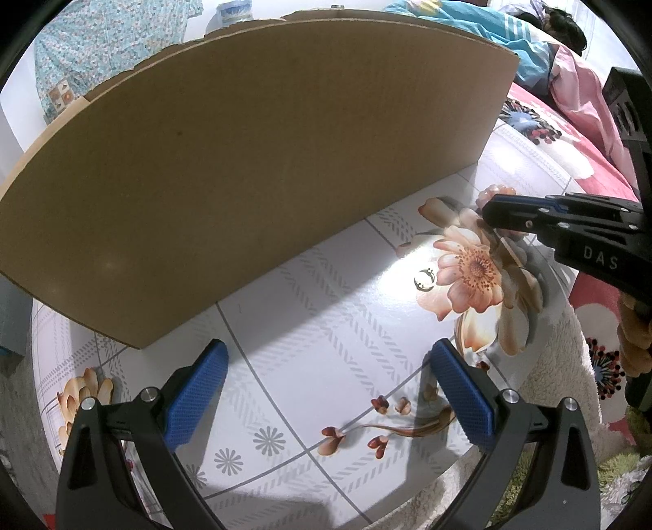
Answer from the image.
<question>Check: pixel <529, 241> nearer than 9 inches to camera? Format: JSON</question>
<answer>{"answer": true}</answer>
<question>What's the camera's distance to pixel <456, 225>, in inches? Format: JSON</question>
<answer>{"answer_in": 5.8}</answer>
<question>Work out which of pixel <208, 452> and pixel <146, 248> is closer to the camera. Format: JSON</question>
<answer>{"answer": "pixel <146, 248>"}</answer>
<question>Give the depth of pixel <334, 465> relative to the camera. I need it in inches. Format: JSON</question>
<answer>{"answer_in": 3.5}</answer>
